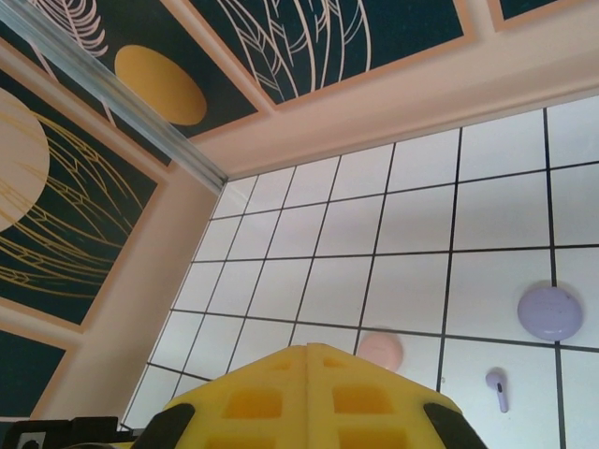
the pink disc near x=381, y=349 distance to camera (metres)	0.399
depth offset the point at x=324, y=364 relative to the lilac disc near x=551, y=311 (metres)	-0.245
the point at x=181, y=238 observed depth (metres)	0.801
